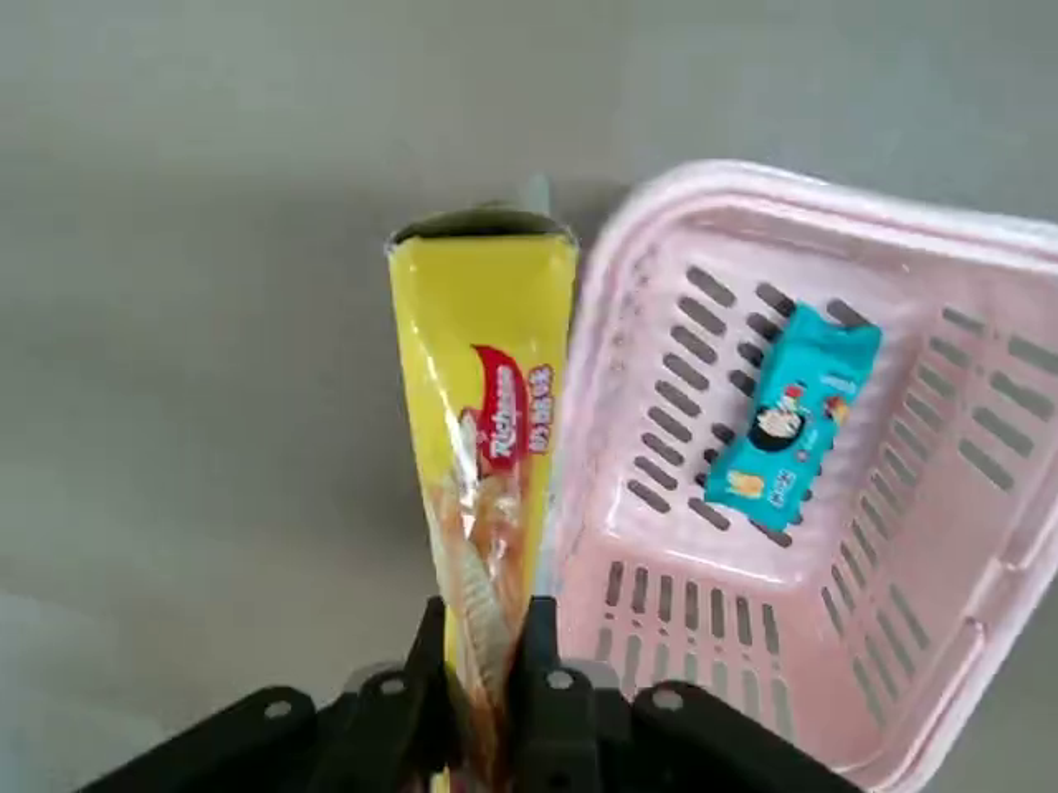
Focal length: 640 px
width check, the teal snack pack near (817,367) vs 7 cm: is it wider nope
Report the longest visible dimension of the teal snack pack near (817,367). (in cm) 12.0
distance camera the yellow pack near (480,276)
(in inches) 4.5
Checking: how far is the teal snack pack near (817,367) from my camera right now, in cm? 35.0
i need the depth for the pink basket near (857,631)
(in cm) 35.2
